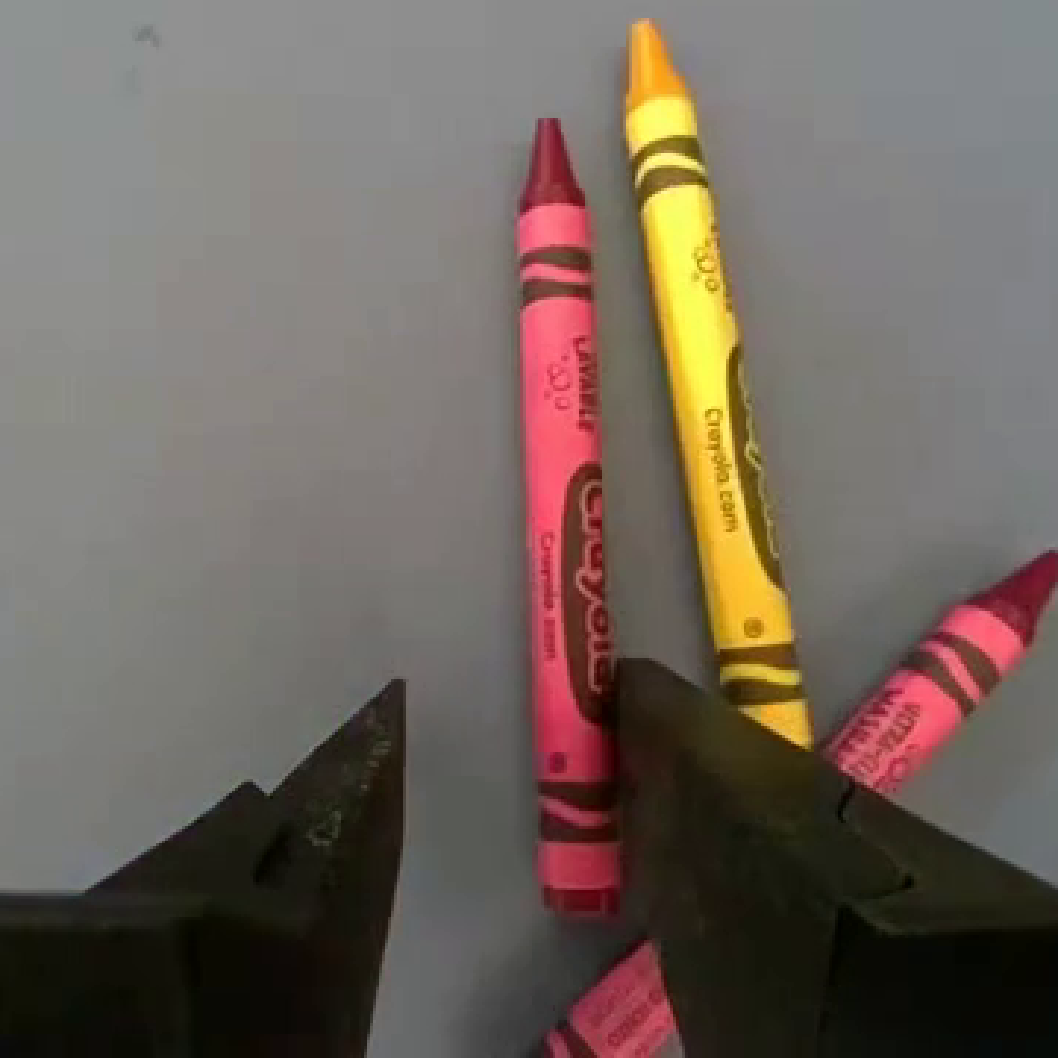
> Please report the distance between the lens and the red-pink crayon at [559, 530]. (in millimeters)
104 millimeters
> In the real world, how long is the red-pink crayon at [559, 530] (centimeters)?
9.0 centimeters
